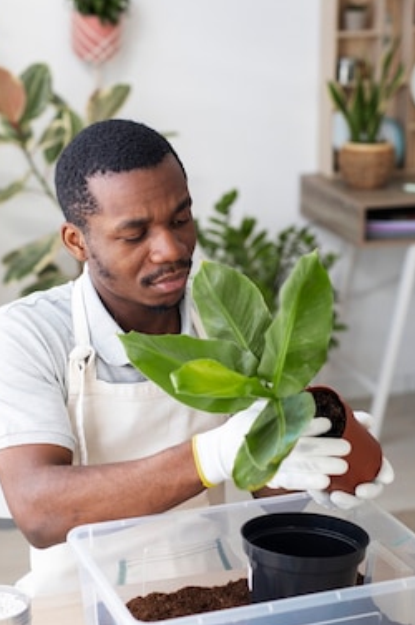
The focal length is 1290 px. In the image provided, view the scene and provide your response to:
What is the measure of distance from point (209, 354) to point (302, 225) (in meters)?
2.94

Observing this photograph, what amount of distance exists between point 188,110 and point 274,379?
2787mm

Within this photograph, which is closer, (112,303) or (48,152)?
(112,303)

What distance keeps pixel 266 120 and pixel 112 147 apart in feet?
8.17

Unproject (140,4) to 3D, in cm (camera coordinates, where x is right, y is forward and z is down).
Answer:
(-20, 380, -90)

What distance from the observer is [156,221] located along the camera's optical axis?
160 centimetres

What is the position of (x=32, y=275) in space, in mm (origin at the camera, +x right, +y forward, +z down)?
(-504, 3714, -107)

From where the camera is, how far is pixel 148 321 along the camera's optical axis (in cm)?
171

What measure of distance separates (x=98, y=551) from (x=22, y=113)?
2163 millimetres

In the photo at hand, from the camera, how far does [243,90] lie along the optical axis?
3.99 meters

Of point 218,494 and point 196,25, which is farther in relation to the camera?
point 196,25

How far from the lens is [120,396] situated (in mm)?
1684

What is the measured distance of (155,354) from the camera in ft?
4.09

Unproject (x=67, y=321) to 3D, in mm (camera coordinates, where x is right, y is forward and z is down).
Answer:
(-185, 1705, 12)

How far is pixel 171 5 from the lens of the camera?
3833 millimetres

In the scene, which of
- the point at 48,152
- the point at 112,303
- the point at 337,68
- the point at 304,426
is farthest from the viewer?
the point at 337,68

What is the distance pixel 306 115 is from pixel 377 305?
70 cm

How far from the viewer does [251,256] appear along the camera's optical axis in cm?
371

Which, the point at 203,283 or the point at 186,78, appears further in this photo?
the point at 186,78

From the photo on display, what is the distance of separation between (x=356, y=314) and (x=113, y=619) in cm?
311

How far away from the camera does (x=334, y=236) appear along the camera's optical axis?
4.18m

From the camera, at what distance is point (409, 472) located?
3729 millimetres

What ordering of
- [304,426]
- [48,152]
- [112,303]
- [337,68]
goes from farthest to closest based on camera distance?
1. [337,68]
2. [48,152]
3. [112,303]
4. [304,426]
